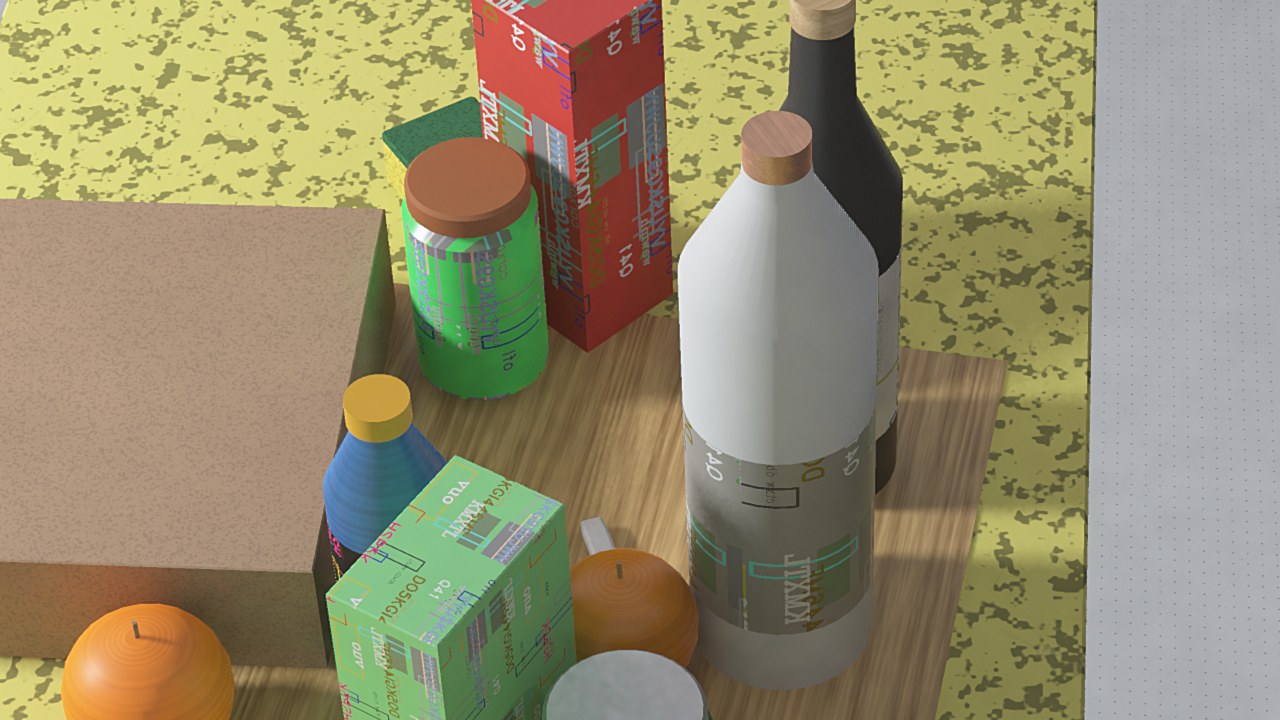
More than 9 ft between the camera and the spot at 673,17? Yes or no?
no
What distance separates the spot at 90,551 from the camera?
5.3 ft
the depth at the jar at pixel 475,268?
5.6 ft
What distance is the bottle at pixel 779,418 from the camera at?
4.9 ft
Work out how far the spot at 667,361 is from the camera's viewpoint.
5.9 ft
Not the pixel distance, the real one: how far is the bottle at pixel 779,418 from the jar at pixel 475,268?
0.8 ft
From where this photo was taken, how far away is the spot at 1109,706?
9.1 ft
